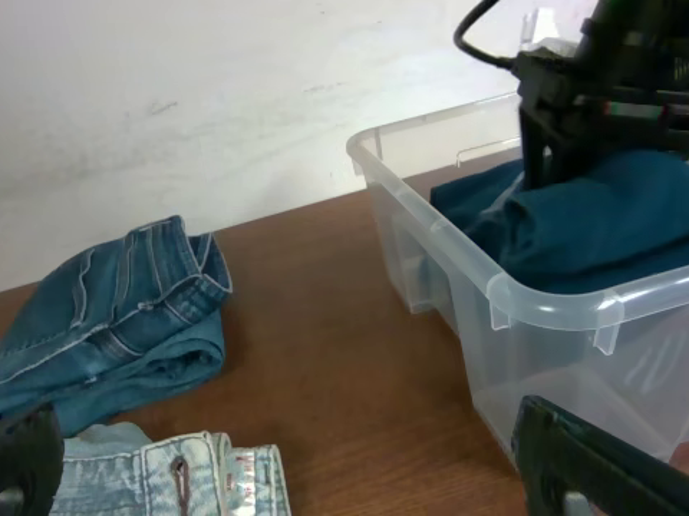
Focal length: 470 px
The container at pixel (629,351) sits toward which compass direction, east or west, if this photo was taken with the camera level and looking north? Answer: east
Where should a robot be, left or right of the container at pixel (629,351), to pull it away from the side edge of the picture it's nearest? Answer: left
